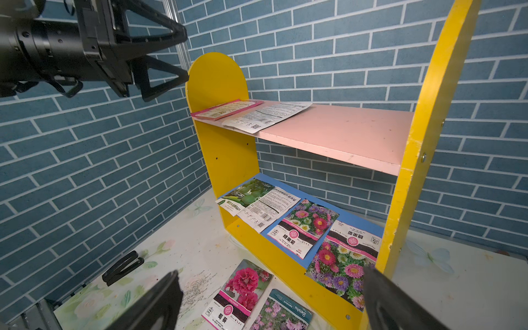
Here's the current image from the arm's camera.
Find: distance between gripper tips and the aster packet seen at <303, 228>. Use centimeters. 41.3
